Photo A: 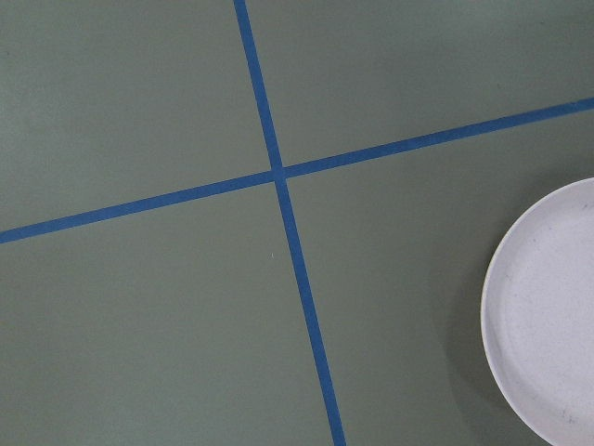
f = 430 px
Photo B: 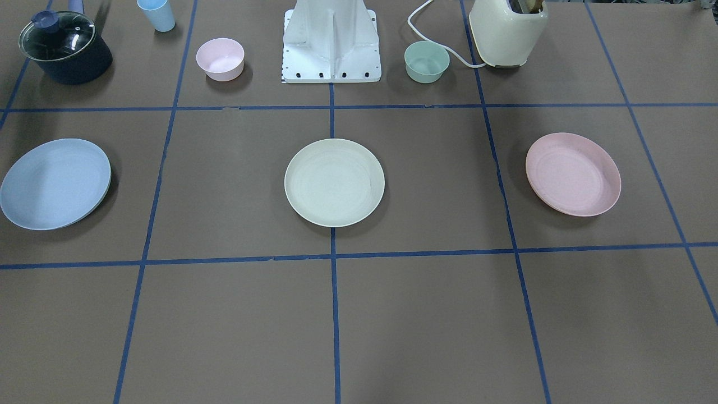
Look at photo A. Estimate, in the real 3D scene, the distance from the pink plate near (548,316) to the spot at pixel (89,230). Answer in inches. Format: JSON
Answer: {"result_in": 15.7}
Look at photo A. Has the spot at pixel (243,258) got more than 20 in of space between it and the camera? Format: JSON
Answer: {"result": false}
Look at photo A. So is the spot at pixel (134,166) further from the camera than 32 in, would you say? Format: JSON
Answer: {"result": false}
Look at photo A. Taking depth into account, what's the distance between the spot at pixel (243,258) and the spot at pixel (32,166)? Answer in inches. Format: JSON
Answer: {"result_in": 8.1}
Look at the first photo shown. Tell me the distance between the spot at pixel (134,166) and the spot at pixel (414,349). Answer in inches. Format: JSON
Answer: {"result_in": 11.5}
